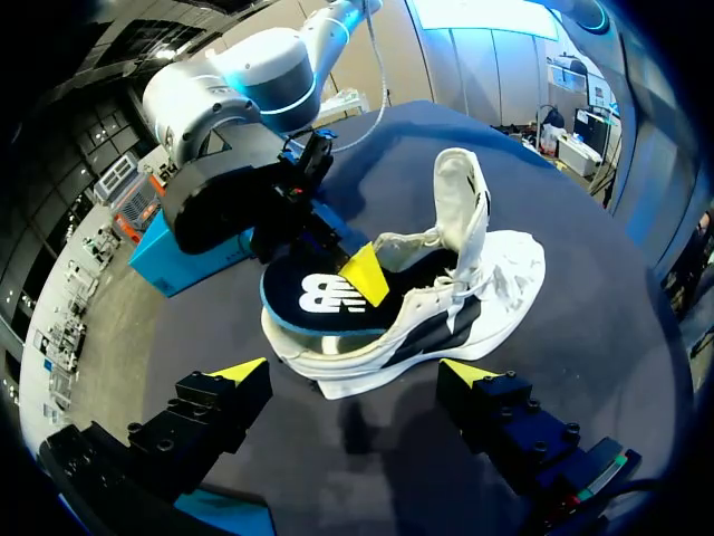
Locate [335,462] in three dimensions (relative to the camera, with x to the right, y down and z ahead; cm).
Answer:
(-2.0, 18.8, 17.9)

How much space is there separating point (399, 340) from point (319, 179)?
12.5 centimetres

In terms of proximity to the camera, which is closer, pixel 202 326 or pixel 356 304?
pixel 356 304

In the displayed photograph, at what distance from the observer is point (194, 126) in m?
0.131

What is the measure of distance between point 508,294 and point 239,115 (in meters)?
0.286

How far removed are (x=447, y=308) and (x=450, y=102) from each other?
91.46 inches

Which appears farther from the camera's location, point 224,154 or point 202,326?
point 202,326

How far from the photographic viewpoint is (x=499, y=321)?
0.182 m

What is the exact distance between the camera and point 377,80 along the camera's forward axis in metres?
1.504

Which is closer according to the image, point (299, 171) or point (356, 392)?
point (299, 171)

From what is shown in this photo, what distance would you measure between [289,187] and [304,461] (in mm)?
259

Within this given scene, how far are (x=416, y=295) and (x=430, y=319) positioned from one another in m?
0.028

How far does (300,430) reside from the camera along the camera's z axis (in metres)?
0.209

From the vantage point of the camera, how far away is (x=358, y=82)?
1.519 meters

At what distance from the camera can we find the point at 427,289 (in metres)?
0.150

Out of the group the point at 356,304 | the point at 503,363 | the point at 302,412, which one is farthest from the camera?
the point at 302,412

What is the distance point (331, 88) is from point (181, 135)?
201.3 cm

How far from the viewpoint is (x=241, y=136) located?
14.0 cm

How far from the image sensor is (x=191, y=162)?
0.107 meters

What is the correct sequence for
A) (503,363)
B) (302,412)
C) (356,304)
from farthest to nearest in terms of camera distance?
(302,412) > (503,363) > (356,304)

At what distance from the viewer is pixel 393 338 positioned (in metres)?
0.156

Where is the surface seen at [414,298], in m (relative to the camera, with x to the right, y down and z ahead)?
(0.038, 0.016, 0.148)

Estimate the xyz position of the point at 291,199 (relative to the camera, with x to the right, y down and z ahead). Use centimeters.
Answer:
(-4.2, -4.9, 14.7)
